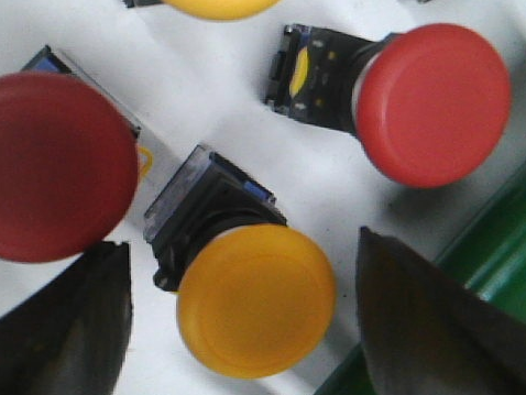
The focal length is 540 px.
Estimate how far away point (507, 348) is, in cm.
7.3
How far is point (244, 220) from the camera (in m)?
0.151
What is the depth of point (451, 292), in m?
0.092
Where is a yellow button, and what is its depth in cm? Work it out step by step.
Position in the image: (258, 288)
Opposite edges: (177, 301), (333, 301)
Span in pixels = 333 - 177 = 156 px
Actual span ≈ 3.7 cm
Depth = focal length * actual span / span in pixels = 540 * 3.7 / 156 = 12.8 cm
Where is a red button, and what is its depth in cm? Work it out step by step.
Position in the image: (33, 162)
Opposite edges: (34, 72), (34, 261)
Span in pixels = 261 - 72 = 189 px
Actual span ≈ 3.8 cm
Depth = focal length * actual span / span in pixels = 540 * 3.8 / 189 = 10.9 cm
